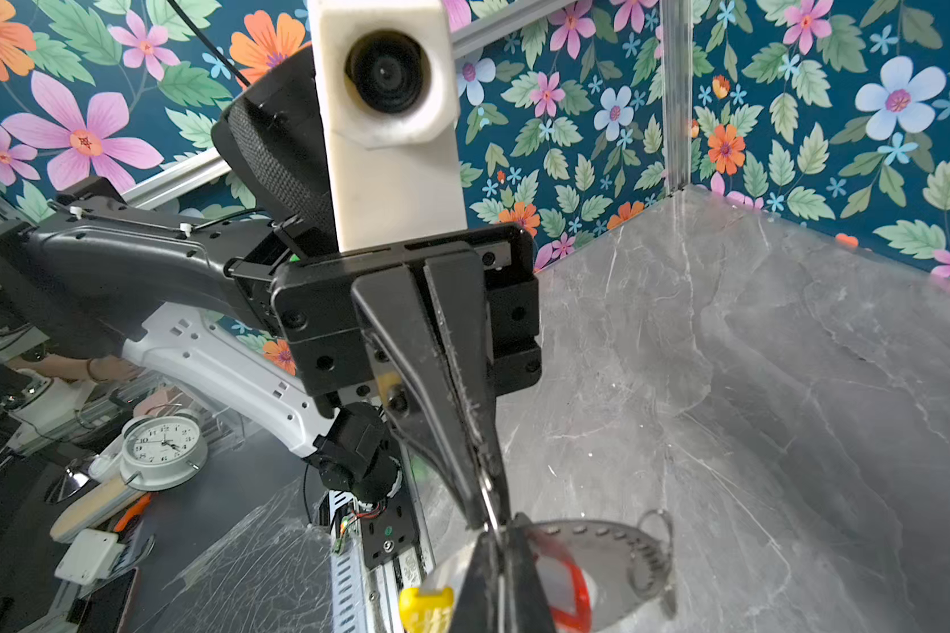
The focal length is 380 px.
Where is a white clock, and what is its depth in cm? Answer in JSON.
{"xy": [163, 449], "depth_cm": 64.7}
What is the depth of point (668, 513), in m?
0.411
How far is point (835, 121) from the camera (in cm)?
54.6
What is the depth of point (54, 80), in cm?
45.5
